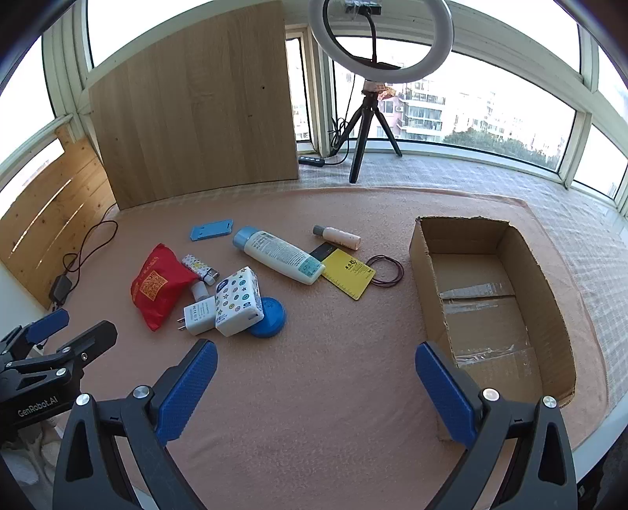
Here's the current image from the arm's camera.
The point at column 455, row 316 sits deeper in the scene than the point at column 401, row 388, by thirty-eight millimetres.
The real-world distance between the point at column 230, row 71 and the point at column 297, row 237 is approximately three hundred sixty-four millimetres.
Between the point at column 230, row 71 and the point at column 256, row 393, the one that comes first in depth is the point at column 256, row 393.
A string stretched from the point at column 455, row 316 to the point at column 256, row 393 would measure two hundred forty-six millimetres.
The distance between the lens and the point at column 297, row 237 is three hundred sixty-eight millimetres.
